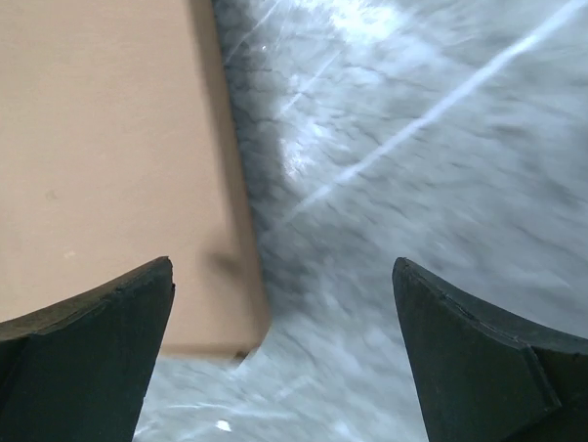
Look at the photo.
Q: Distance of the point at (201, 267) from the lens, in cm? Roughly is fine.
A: 17
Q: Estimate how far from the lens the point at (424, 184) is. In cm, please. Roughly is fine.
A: 16
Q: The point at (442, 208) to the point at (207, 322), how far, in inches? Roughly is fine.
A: 5
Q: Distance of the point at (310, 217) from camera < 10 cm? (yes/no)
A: no
